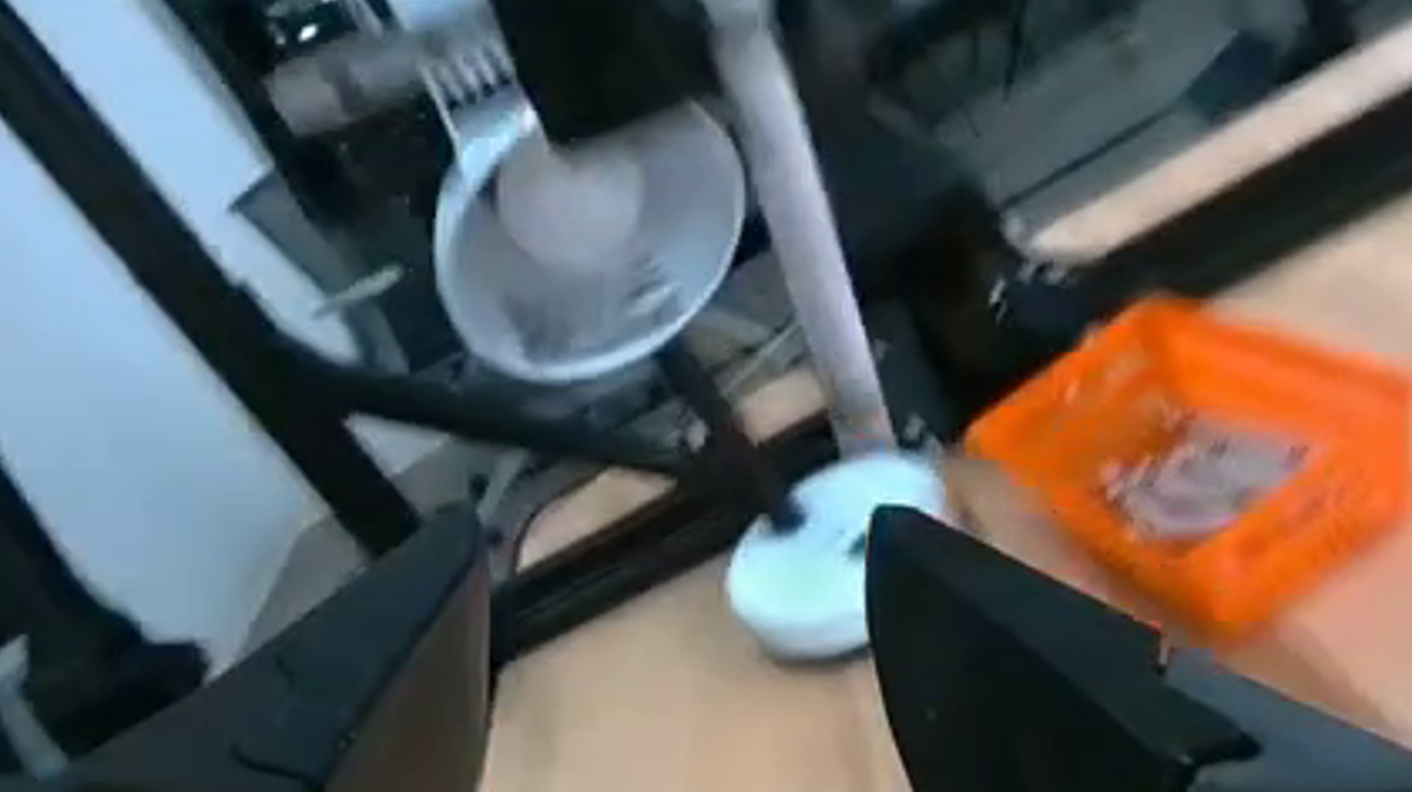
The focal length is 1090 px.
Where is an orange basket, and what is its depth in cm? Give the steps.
Location: (1168, 370)
Endpoints: (1096, 332), (1354, 552)
Apparent size = √((1354 − 1096)² + (552 − 332)²) = 339 px
Real size ≈ 14.9 cm
Distance = focal length × real size ÷ apparent size = 1090 × 14.9 ÷ 339 = 47.9 cm
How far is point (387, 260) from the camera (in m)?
2.762
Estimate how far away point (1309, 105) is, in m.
0.685
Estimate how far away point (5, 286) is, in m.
2.736
